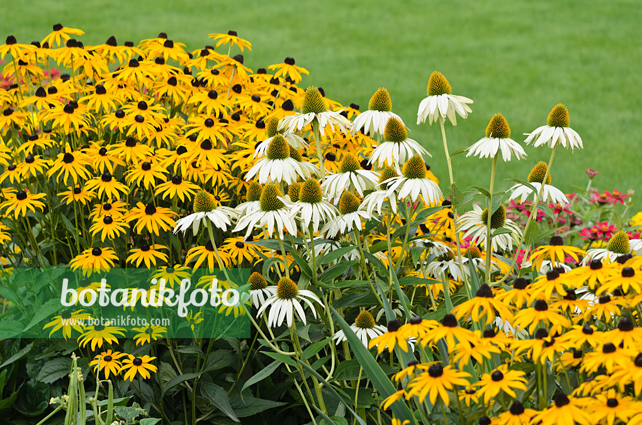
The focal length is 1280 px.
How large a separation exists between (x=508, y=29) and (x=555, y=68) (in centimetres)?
262

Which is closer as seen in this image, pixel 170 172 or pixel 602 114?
pixel 170 172

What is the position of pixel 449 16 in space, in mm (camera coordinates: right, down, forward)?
(1914, -2920, 18985)

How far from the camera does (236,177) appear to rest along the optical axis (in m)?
5.62

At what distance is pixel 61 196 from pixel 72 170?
52 cm

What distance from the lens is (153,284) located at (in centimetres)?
498

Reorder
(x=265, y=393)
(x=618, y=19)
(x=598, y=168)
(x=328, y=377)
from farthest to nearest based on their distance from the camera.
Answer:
(x=618, y=19) → (x=598, y=168) → (x=265, y=393) → (x=328, y=377)

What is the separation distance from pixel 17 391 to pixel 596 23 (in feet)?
47.1

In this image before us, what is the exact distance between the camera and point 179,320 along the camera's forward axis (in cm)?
511

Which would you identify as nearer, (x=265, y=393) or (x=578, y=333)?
(x=578, y=333)

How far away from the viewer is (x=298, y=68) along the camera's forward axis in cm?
630

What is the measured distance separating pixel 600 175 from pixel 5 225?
22.0 feet

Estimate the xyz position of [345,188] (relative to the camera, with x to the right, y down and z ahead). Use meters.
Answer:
(0.08, -0.08, 4.10)

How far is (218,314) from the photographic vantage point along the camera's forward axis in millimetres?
5062

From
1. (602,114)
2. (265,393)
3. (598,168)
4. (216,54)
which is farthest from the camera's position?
(602,114)

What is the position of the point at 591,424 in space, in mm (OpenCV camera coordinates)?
(568, 444, 2683)

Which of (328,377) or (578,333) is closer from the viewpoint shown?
(578,333)

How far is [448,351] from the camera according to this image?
324 cm

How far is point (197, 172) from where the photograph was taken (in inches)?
201

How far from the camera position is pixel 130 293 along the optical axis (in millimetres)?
5051

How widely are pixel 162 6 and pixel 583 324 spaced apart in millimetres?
17085

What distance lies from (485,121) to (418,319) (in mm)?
9900

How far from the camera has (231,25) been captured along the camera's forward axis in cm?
1859
